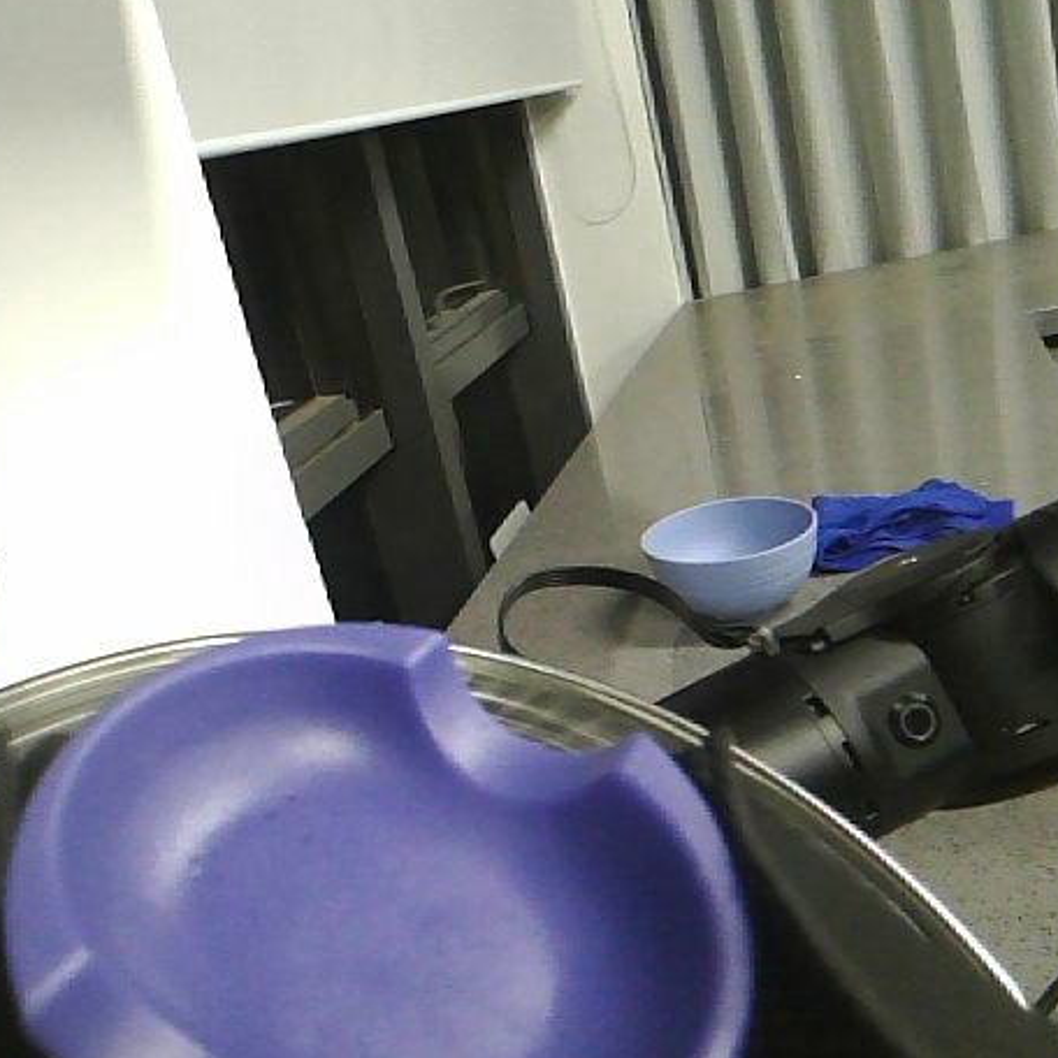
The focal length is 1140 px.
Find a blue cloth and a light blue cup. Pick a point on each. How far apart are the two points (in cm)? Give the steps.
Blue cloth: pixel (859, 527), depth ~ 103.5 cm
Light blue cup: pixel (741, 562), depth ~ 91.5 cm
Offset across the image ~ 14.6 cm
Depth offset = 103.5 - 91.5 = 12.0 cm
Distance = sqrt(offset across the image**2 + depth offset**2) = sqrt(14.6**2 + 12.0**2) = 18.9 cm
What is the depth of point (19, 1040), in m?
0.08
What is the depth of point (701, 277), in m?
2.52
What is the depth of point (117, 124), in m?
0.73
